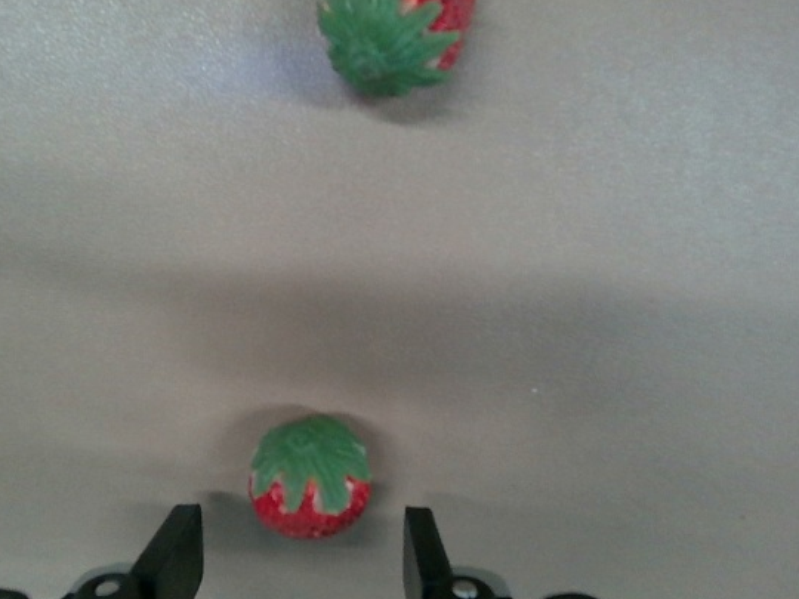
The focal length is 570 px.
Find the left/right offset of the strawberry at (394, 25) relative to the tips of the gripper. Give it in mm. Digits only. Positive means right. 20
